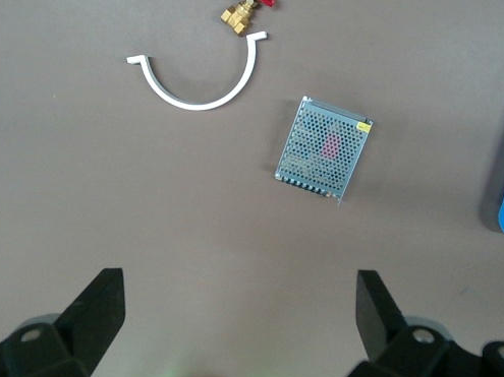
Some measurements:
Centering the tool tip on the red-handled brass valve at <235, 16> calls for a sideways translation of 1.2 inches left.
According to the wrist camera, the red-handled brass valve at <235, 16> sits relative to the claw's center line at 7.8 inches up.
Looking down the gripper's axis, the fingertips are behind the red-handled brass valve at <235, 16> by 15.3 inches.
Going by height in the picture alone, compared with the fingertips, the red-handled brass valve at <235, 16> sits higher.
